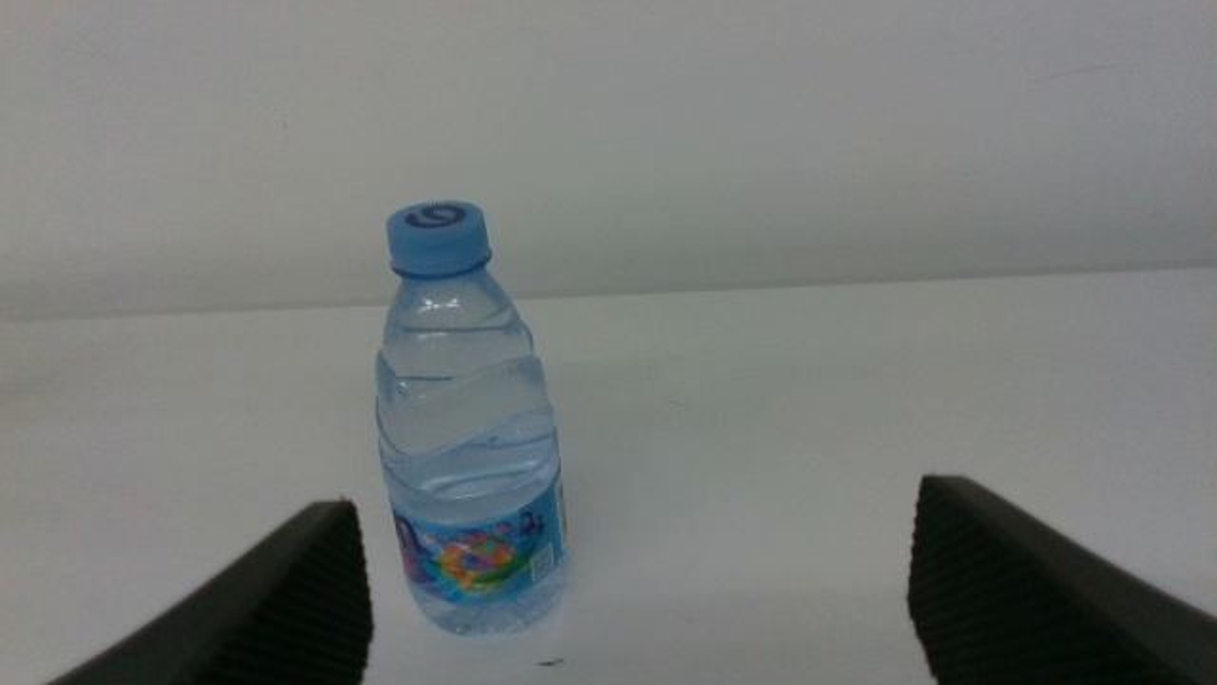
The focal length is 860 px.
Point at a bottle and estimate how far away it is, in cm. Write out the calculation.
Position in the image: (470, 467)
Edge pixels: (444, 202), (487, 632)
Size in the image = sqrt((487 - 444)**2 + (632 - 202)**2) = 432 px
True size ~ 16.0 cm
Distance from the camera = focal length * true size / size in the image = 860 * 16.0 / 432 = 31.9 cm
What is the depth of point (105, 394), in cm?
50.1
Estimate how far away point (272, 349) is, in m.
0.545
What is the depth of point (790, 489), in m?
0.400
